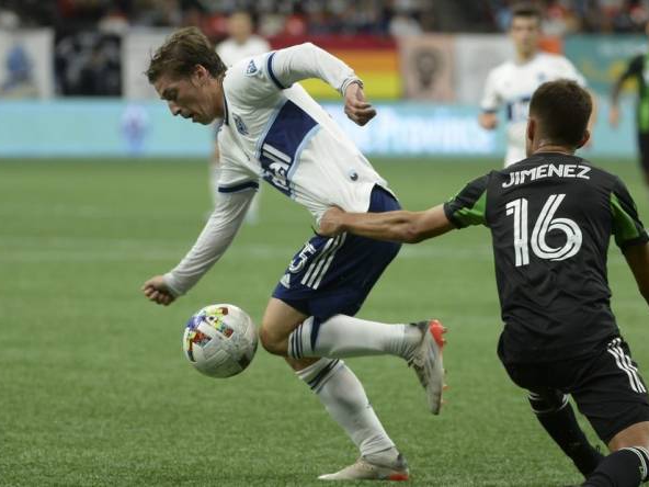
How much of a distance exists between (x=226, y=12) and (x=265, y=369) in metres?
55.7

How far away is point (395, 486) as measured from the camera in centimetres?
1236

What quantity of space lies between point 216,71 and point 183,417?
3.19m

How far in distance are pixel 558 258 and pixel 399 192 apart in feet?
114

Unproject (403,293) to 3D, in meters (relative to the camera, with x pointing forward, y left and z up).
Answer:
(25.15, -0.69, -0.43)

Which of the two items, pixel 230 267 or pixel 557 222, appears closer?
pixel 557 222

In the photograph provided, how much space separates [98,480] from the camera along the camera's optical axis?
40.0ft

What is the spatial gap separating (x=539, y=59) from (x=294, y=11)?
4964cm

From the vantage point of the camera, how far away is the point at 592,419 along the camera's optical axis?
10175 millimetres

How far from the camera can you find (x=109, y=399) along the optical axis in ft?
52.7

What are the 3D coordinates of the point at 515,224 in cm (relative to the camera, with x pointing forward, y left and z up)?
(1030, -68, 7)

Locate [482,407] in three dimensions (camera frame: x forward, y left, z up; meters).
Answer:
(15.91, -0.87, -0.90)

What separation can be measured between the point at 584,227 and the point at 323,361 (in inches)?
112

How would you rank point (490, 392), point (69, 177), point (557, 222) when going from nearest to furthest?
point (557, 222) → point (490, 392) → point (69, 177)

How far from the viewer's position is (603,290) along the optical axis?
10.3 metres

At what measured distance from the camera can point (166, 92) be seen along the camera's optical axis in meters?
12.3

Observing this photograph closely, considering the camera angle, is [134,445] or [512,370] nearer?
[512,370]

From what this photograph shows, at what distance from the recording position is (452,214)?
10.5 metres

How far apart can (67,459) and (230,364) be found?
97 centimetres

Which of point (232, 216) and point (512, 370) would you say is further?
point (232, 216)

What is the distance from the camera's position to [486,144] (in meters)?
64.5

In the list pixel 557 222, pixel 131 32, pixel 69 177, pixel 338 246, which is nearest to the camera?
pixel 557 222

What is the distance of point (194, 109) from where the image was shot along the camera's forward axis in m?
12.4
